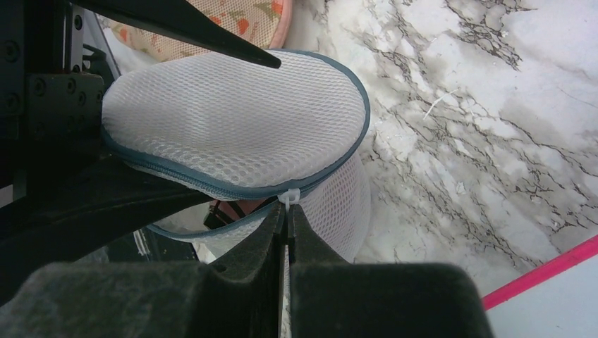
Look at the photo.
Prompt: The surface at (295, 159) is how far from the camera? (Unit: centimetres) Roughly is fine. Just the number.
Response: 15

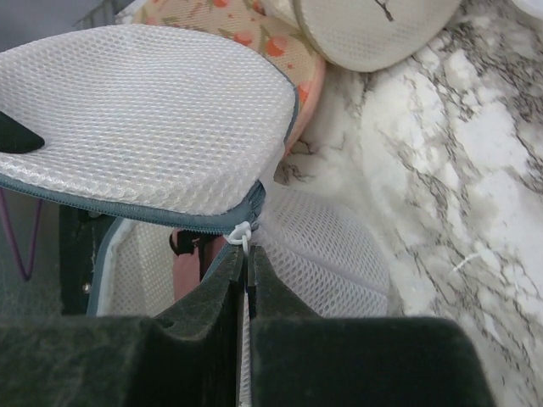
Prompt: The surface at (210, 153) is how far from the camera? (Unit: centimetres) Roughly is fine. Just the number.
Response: 15

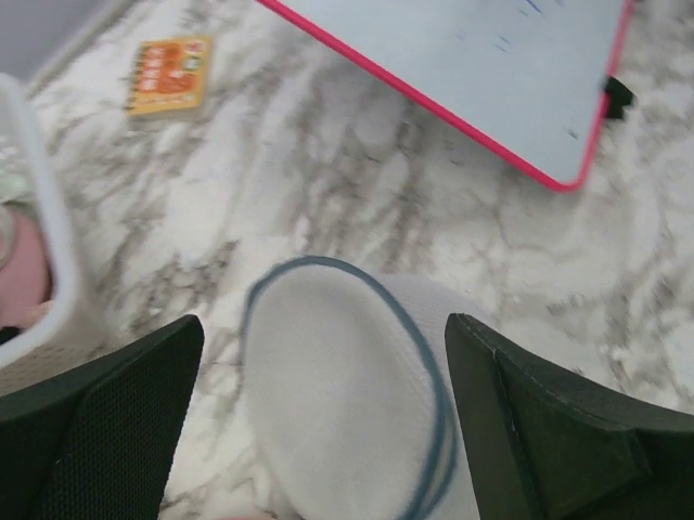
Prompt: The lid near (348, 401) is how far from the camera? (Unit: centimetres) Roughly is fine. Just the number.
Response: 25

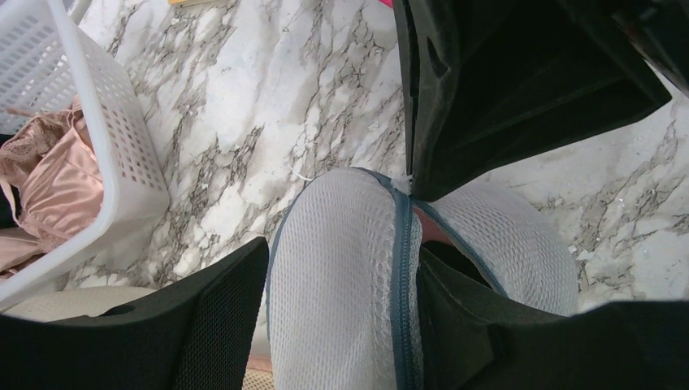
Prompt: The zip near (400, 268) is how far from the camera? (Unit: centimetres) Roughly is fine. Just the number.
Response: 12

